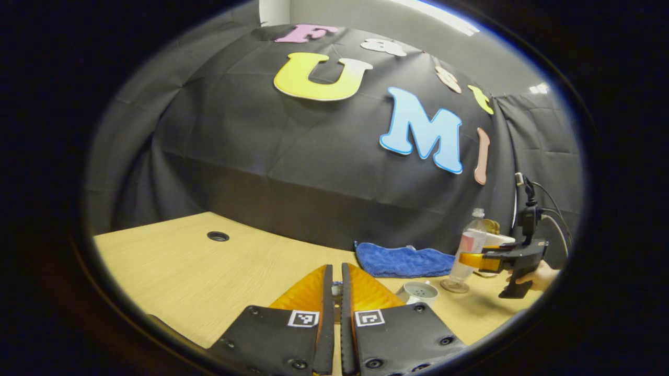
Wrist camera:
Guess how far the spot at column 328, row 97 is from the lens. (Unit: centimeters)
45.2 cm
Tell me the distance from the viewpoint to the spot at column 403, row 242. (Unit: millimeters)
525 mm
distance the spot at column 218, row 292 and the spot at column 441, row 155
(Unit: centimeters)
74.7 cm
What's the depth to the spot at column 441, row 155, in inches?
20.4 in
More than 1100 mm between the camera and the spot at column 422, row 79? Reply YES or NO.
NO
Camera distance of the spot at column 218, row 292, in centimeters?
14.9 cm
